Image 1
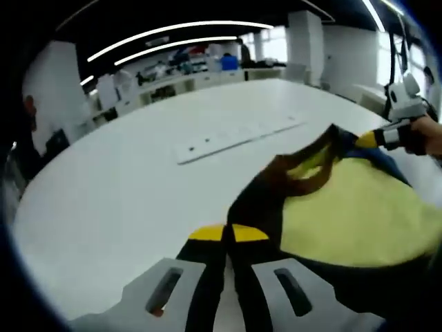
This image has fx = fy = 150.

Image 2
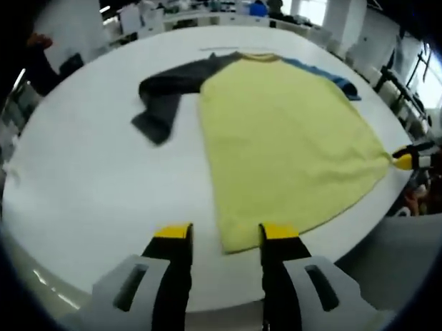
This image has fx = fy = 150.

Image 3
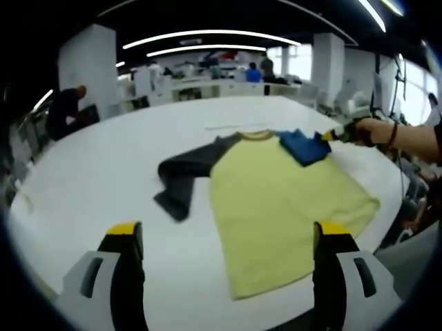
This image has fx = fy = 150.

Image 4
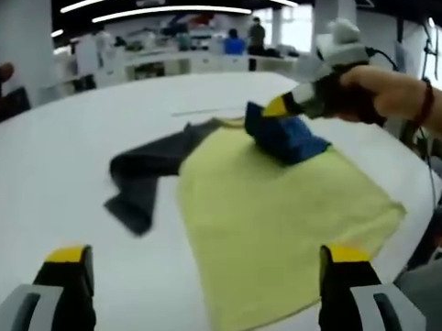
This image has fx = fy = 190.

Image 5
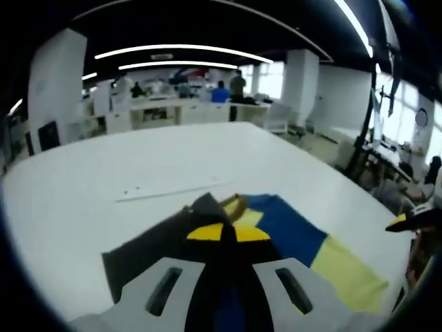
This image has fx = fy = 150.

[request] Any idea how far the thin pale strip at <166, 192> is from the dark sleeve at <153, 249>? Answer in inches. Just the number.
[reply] 6.0
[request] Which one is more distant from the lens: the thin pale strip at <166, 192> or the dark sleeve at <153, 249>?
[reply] thin pale strip
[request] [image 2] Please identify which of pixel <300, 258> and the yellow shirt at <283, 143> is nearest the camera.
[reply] pixel <300, 258>
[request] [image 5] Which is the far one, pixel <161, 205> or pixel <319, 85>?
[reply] pixel <319, 85>
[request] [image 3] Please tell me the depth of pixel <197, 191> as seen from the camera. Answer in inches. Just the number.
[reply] 11.2
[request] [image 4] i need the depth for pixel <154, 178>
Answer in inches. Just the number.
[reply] 11.7
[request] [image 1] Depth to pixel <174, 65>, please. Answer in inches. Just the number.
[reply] 174.3
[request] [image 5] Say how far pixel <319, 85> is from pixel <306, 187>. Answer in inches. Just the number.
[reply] 189.9
